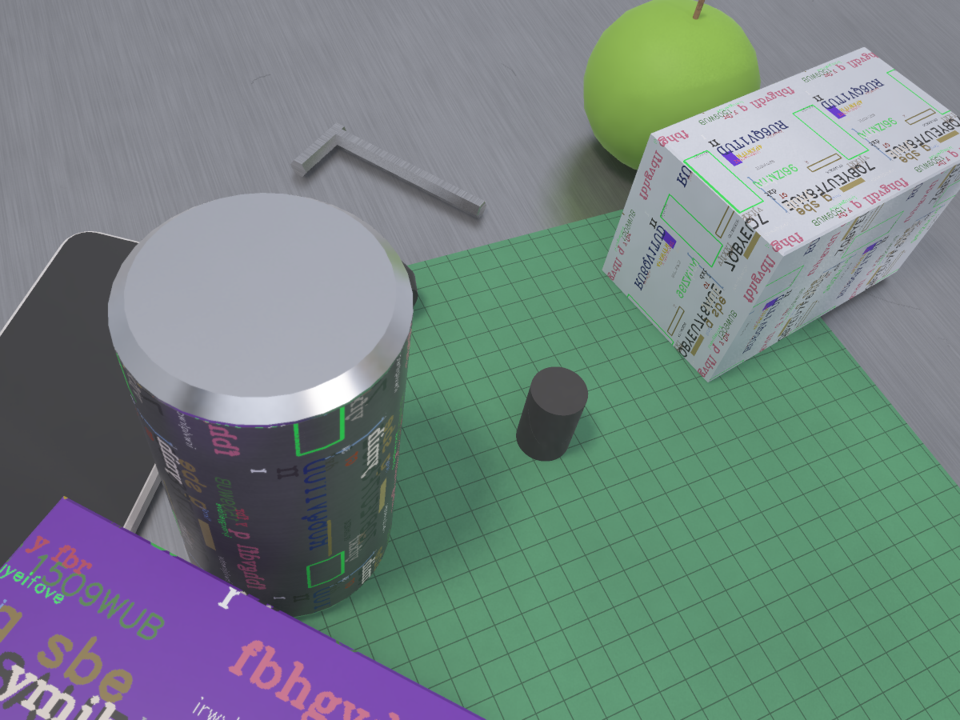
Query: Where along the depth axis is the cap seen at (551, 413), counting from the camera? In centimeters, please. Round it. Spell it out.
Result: twenty-nine centimetres
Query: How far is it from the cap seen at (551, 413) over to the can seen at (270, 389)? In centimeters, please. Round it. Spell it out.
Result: thirteen centimetres
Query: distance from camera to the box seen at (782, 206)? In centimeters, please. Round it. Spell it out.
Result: thirty centimetres
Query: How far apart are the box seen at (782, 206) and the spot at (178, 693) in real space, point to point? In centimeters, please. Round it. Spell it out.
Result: twenty-four centimetres
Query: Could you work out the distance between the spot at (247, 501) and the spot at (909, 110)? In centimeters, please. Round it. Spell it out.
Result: twenty-nine centimetres
